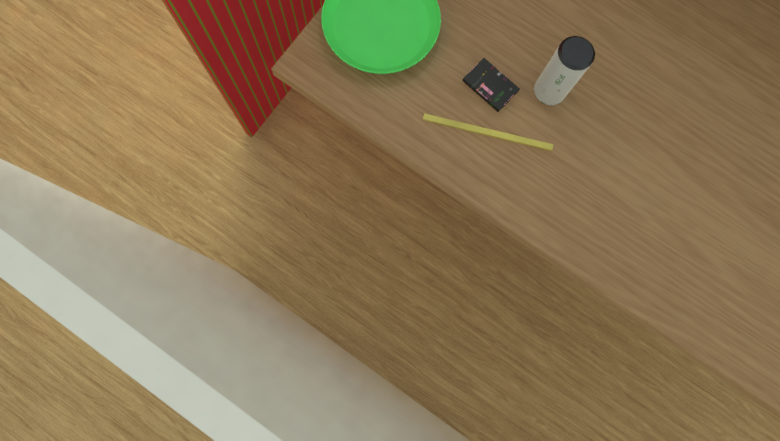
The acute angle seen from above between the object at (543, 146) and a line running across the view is 14°.
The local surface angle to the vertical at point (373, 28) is 90°.
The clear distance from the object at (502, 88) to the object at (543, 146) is 0.033 meters.
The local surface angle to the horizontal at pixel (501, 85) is 0°.
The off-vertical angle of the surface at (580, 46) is 90°.
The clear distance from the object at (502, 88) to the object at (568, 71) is 0.025 meters.
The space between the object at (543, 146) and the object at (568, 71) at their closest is 0.064 meters.
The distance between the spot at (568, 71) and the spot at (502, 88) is 0.133 meters.
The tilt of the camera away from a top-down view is 12°.
